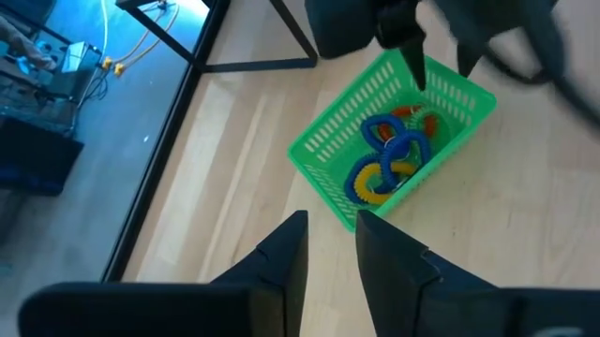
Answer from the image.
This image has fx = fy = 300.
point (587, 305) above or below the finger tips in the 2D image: below
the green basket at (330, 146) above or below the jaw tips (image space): above
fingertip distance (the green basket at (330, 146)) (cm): 21.9
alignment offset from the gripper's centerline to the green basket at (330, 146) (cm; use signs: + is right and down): [1.8, 3.0]
